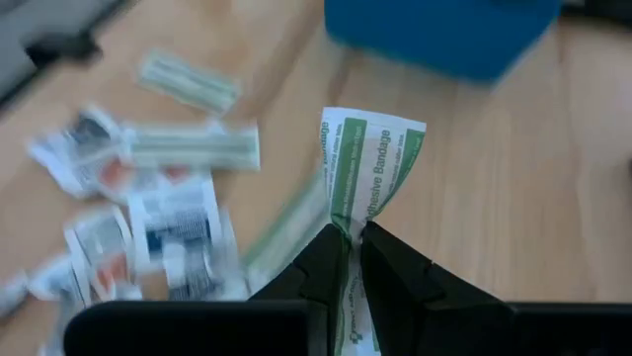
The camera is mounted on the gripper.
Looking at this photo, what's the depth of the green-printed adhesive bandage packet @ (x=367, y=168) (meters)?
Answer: Approximately 0.102 meters.
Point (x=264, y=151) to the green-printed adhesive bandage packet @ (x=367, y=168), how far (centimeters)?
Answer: Straight line: 14.5 centimeters.
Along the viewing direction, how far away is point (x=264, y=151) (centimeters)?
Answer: The depth is 23.5 centimeters.
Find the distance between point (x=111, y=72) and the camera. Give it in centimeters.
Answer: Looks like 26.7 centimeters.
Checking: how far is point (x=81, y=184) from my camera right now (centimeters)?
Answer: 20.2 centimeters or so.
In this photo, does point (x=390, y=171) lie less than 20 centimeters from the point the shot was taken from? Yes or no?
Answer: Yes
